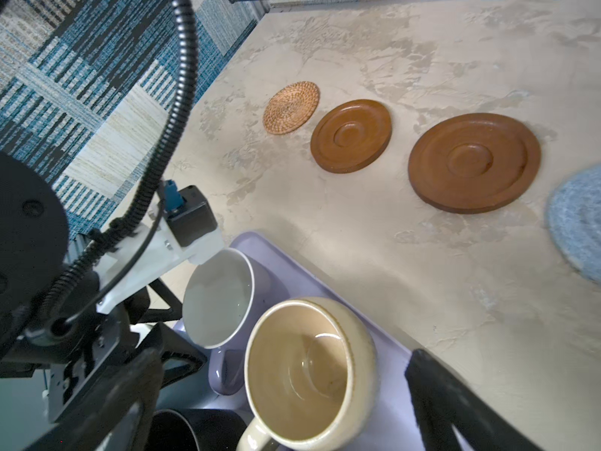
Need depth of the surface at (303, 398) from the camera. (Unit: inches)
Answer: It's 8.7 in away.
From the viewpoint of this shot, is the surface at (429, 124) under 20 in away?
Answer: Yes
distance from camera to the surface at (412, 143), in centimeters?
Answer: The surface at (412, 143) sits about 31.7 cm away.
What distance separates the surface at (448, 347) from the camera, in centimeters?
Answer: The surface at (448, 347) sits about 22.6 cm away.
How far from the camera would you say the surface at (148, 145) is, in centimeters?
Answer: 63.1 cm.
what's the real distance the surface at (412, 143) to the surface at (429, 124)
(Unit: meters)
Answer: Approximately 0.029 m.
